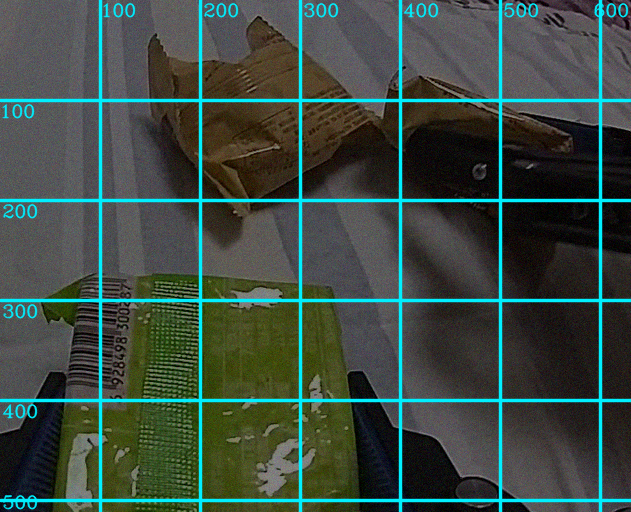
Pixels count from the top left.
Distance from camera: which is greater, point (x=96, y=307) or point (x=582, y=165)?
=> point (x=582, y=165)
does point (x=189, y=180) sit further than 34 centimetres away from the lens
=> No.
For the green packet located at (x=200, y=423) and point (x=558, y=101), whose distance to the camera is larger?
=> point (x=558, y=101)
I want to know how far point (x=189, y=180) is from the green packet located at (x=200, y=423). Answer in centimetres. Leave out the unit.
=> 13.1
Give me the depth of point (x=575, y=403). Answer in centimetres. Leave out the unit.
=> 19.9
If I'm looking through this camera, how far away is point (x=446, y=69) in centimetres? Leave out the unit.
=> 33.8
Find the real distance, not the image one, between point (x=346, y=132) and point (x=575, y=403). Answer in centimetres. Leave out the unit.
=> 13.8
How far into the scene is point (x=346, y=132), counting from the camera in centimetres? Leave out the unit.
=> 21.8
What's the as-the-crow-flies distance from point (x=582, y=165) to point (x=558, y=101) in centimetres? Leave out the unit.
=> 24.9
